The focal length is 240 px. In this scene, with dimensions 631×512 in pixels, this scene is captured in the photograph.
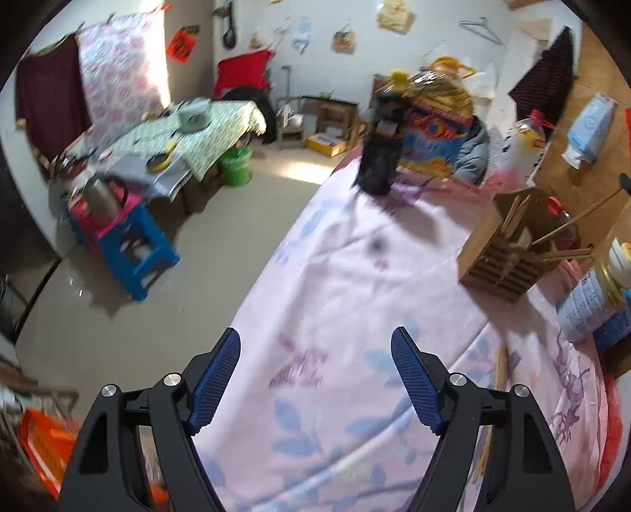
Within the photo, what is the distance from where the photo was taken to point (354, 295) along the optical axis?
33.6cm

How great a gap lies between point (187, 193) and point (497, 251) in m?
1.804

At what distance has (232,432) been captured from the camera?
8.12 inches

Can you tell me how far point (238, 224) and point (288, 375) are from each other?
1.351 metres

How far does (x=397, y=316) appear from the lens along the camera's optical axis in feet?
1.056

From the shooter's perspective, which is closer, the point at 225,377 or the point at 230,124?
the point at 225,377

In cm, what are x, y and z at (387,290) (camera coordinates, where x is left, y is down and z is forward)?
(-10.5, 3.3, 34.8)

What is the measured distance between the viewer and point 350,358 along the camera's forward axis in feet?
0.919

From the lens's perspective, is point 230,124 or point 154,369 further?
point 230,124

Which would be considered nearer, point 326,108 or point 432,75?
point 432,75

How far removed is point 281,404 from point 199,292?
107.8cm

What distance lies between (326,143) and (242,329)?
2187mm

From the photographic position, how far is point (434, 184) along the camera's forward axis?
49.7 cm

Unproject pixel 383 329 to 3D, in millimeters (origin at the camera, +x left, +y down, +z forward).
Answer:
(-89, 82, 308)

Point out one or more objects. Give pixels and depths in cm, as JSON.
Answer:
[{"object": "utensil holder", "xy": [509, 252], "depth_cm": 28.4}, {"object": "tabletop", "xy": [335, 315], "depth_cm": 31.4}]

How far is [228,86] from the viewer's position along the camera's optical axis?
1.868 metres

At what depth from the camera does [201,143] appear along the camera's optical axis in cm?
117.7

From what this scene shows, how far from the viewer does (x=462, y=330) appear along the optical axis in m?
0.313
